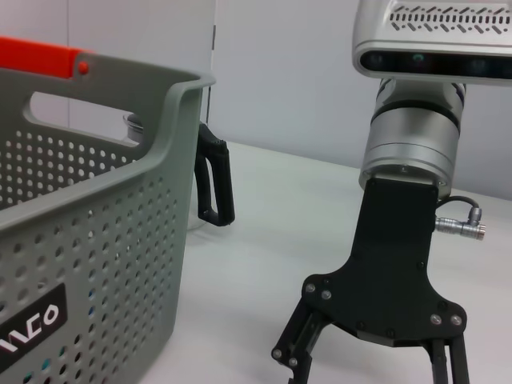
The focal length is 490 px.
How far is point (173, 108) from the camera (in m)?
0.247
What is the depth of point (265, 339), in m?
0.371
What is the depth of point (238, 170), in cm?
76.4
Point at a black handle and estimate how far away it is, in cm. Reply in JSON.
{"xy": [212, 148], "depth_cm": 48.0}
